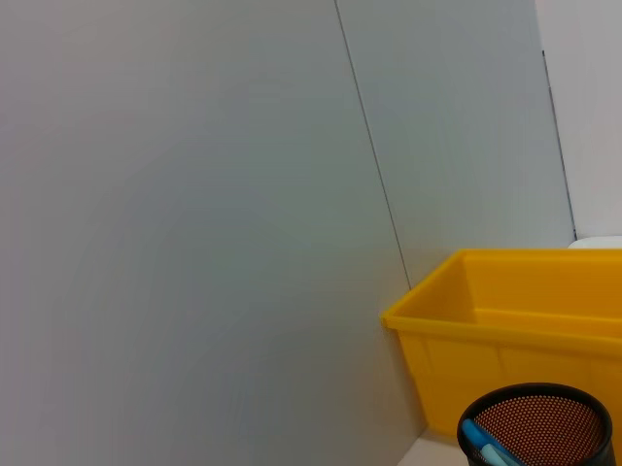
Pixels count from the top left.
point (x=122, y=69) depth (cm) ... 31.2
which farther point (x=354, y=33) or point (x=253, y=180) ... point (x=354, y=33)
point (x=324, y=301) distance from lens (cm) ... 43.0
